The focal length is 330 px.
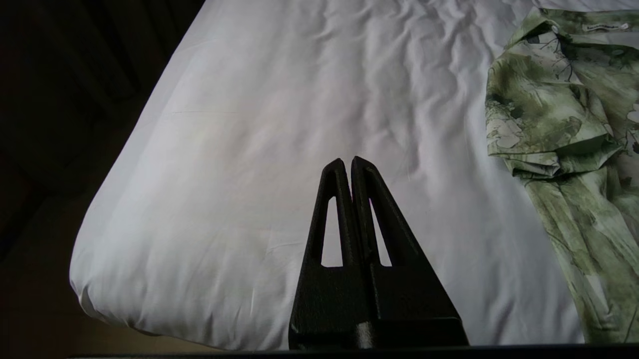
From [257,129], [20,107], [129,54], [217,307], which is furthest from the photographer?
[129,54]

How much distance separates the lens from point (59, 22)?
3.315ft

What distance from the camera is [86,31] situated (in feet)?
3.71

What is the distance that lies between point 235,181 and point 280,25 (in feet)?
0.93

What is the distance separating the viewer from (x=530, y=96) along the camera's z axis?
14.68 inches

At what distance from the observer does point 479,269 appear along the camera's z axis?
11.28 inches

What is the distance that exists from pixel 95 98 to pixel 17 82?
28.2 cm

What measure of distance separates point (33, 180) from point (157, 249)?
0.99m

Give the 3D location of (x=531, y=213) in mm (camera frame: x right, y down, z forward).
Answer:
(204, 28, 312)

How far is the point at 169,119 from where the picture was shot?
385 millimetres

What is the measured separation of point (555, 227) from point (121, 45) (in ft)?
5.09

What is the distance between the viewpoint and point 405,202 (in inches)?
12.76

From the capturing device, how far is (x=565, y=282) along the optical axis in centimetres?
27.9

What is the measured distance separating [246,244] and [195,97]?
0.691ft

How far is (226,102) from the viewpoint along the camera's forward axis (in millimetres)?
398

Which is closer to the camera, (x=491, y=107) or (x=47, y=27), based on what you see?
(x=491, y=107)

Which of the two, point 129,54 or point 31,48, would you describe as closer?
point 31,48

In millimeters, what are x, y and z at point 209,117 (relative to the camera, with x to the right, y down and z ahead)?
(-131, -79, 385)

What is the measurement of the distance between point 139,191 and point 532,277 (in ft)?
1.25

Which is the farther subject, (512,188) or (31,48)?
(31,48)

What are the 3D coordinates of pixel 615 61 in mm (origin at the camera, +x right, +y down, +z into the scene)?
(397, -166, 434)

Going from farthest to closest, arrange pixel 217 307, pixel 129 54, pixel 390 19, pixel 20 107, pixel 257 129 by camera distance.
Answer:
1. pixel 129 54
2. pixel 20 107
3. pixel 390 19
4. pixel 257 129
5. pixel 217 307

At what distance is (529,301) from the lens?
27.4 centimetres
